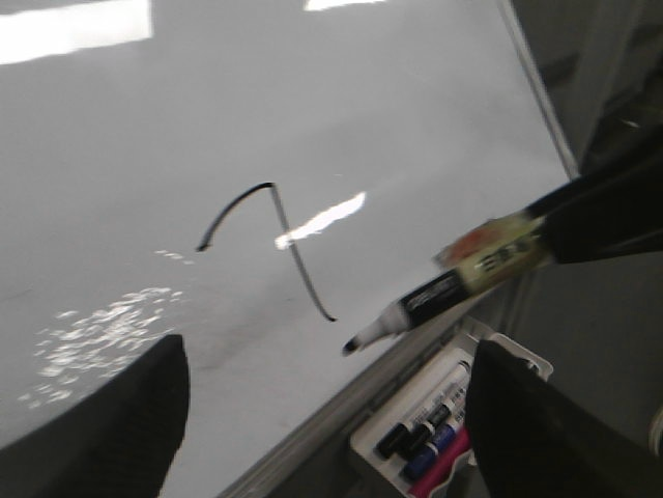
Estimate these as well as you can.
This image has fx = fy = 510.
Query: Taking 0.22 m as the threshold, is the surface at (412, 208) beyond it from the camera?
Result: yep
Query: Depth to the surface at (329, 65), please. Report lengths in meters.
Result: about 0.381 m
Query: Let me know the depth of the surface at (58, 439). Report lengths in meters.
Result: about 0.072 m
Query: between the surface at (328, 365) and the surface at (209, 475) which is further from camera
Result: the surface at (328, 365)
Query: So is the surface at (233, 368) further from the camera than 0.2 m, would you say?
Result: yep
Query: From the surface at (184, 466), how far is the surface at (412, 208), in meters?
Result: about 0.238 m
